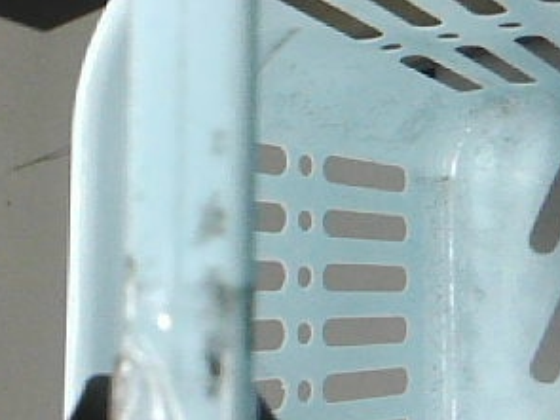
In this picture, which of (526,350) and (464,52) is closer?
(464,52)

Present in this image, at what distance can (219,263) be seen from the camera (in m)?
0.08

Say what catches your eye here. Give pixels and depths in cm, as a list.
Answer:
- handle (190, 71): 8.1 cm

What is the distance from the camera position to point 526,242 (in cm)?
30.5

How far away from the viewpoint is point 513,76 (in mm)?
291

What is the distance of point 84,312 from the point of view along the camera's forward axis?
9.27 inches

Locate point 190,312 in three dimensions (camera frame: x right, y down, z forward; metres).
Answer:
(-0.008, 0.009, 0.084)

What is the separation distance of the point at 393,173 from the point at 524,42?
6.1 cm

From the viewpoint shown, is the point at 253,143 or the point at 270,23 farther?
the point at 270,23

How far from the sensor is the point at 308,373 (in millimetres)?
283

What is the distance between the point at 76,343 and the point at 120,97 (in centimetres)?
6.4

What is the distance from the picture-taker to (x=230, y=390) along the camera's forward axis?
0.08 m

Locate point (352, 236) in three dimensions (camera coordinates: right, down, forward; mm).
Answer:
(22, 8, 299)

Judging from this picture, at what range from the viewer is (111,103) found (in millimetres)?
234

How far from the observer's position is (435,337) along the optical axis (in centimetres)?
31.7

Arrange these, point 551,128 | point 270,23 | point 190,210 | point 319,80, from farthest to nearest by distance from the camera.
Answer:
point 551,128 > point 319,80 > point 270,23 > point 190,210

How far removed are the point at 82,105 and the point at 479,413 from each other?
16.3cm

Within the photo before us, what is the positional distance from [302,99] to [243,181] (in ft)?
0.63
